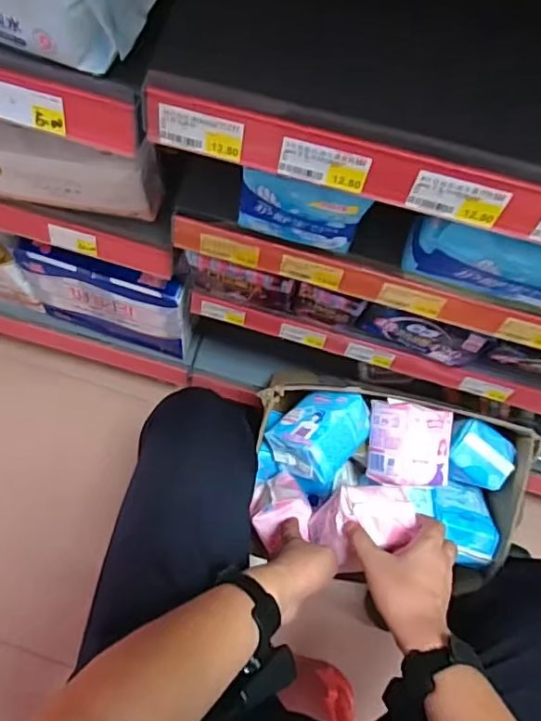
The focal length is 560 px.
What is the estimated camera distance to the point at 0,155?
1.776 feet

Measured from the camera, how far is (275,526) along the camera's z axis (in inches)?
27.88

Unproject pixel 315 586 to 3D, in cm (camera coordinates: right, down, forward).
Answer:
(4.3, 22.4, 56.3)

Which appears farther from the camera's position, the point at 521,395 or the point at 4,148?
the point at 521,395

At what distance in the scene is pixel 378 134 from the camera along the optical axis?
369 mm

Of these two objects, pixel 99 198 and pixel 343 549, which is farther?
pixel 343 549

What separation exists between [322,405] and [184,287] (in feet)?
0.83

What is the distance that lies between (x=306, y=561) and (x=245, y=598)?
91 millimetres

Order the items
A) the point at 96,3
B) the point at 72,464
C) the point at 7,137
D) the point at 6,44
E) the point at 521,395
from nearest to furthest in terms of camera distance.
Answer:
the point at 96,3 < the point at 6,44 < the point at 7,137 < the point at 521,395 < the point at 72,464

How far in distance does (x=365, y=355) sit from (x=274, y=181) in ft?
1.16

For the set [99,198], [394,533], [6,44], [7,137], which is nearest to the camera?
[6,44]

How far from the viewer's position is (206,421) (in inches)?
24.05

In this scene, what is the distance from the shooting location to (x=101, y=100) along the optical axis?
40.0cm

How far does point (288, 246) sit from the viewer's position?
1.747ft

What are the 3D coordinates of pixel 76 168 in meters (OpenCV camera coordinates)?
(-0.192, -0.190, 0.542)

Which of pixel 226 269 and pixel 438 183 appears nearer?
pixel 438 183

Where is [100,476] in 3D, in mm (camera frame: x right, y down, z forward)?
(-349, 238, 1128)

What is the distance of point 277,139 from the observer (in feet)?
1.25

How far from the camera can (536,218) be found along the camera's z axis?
0.38 metres

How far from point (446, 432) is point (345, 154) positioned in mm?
480

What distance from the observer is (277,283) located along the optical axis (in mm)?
629

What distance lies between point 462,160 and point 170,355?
2.212 feet

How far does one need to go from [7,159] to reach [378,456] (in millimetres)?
561
